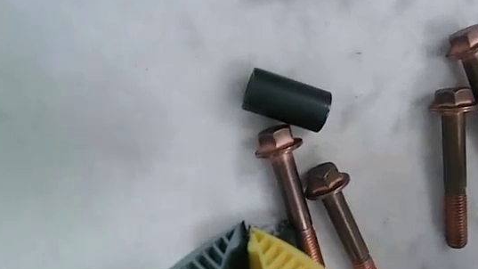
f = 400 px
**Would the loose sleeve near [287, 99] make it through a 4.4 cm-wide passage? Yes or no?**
yes

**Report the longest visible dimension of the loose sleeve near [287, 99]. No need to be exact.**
about 4 cm

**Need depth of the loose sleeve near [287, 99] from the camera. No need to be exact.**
about 17 cm

